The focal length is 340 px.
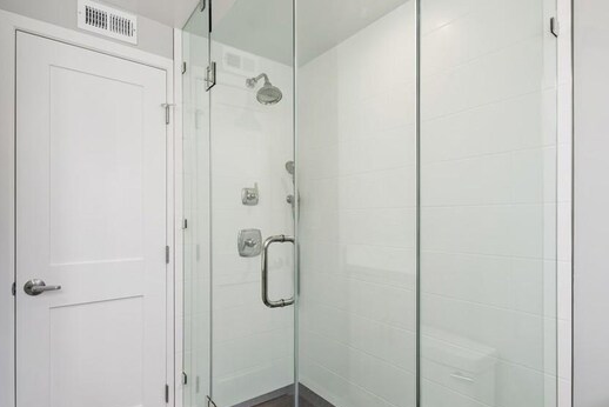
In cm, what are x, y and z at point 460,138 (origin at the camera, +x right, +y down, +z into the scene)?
(62, -26, 132)

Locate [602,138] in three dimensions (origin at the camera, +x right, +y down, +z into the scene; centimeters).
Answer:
(96, -21, 104)

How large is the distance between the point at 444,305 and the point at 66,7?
7.58 feet

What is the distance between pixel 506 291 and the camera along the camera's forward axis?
1.20 metres

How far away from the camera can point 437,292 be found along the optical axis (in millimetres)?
1196

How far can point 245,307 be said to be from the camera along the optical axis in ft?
5.66

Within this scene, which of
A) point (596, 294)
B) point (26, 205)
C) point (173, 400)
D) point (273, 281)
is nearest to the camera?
point (596, 294)

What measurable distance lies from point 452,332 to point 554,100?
900mm

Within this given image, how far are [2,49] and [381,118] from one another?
5.81 feet

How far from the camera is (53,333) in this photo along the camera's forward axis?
70.3 inches

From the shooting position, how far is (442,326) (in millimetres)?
1175

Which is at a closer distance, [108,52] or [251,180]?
[251,180]

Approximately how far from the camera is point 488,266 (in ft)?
4.06

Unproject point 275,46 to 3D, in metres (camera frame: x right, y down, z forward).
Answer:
(-0.12, -0.68, 1.53)

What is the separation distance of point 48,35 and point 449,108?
1958 millimetres

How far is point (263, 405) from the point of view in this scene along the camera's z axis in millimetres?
1563

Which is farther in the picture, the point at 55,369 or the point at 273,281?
the point at 55,369

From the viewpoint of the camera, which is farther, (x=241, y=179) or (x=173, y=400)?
(x=173, y=400)

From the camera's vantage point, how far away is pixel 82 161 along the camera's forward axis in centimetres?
189

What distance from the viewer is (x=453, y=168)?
4.20 ft

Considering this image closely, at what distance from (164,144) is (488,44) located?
70.2 inches

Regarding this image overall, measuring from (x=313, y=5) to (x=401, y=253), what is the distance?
1.05m

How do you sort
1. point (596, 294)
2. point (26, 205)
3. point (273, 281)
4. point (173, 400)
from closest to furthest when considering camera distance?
point (596, 294) < point (273, 281) < point (26, 205) < point (173, 400)
